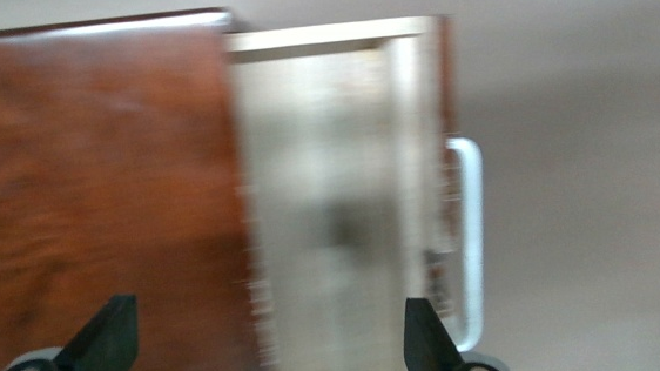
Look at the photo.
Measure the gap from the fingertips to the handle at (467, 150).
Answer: About 20.0 centimetres from the handle at (467, 150).
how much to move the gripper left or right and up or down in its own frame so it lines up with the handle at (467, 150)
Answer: It's 12.5 centimetres right and 3.9 centimetres up.
